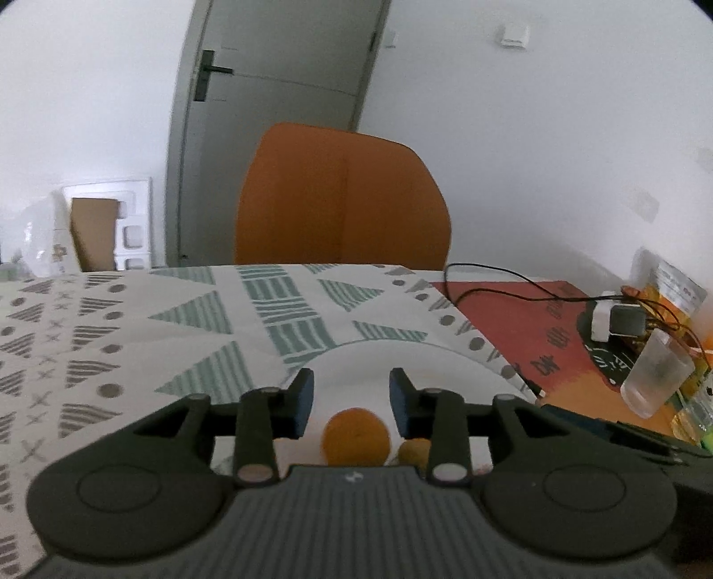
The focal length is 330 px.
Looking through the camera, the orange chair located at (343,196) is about sixty-six centimetres away.
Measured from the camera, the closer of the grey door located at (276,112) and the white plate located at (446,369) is the white plate.
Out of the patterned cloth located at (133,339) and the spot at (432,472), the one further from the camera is the patterned cloth located at (133,339).
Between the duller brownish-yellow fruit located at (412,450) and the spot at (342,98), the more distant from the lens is the spot at (342,98).
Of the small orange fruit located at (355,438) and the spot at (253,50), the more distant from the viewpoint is the spot at (253,50).
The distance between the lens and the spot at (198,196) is one hundred thirty-five centimetres.
